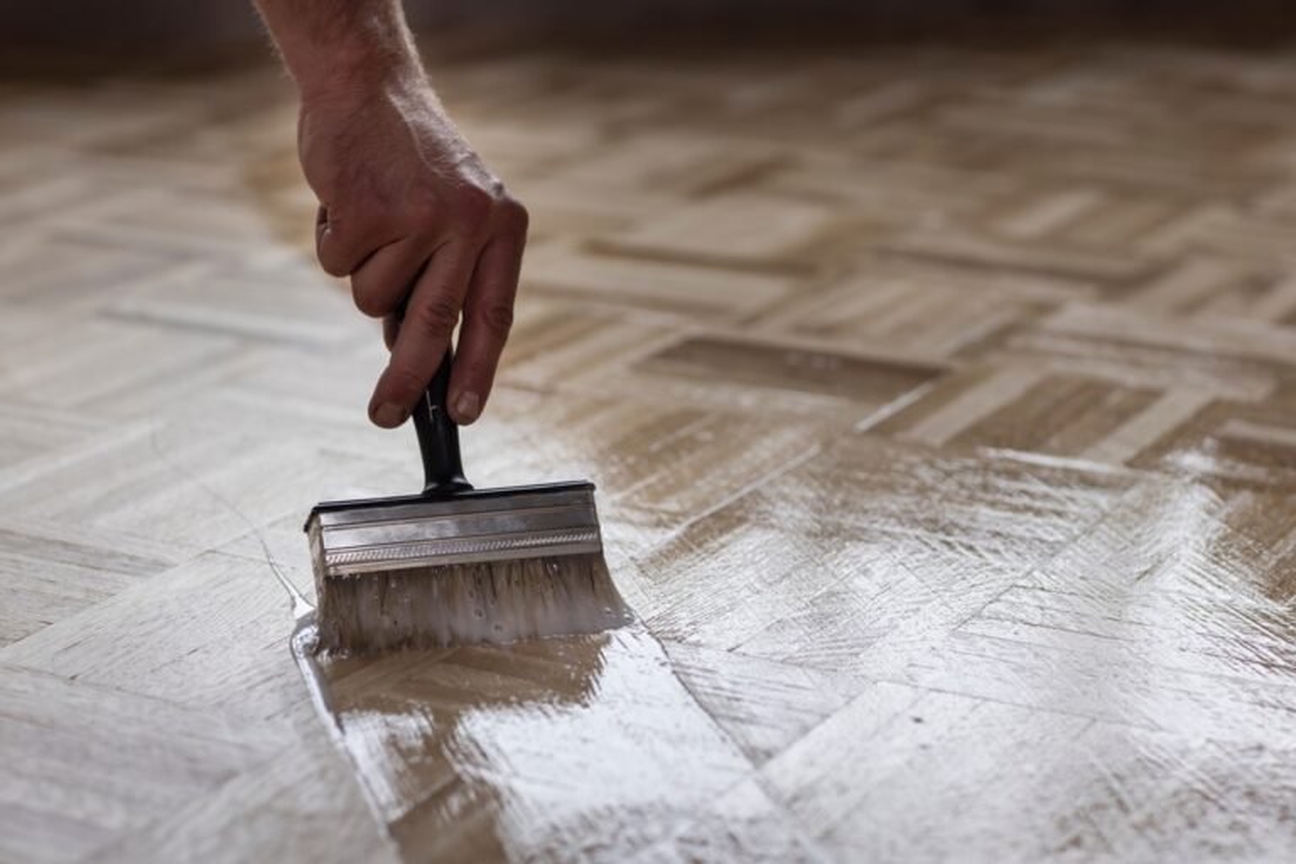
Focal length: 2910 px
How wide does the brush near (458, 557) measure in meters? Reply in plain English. Somewhere near 0.12 m.
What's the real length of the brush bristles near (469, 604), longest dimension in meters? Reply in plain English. Best guess, 0.12 m.
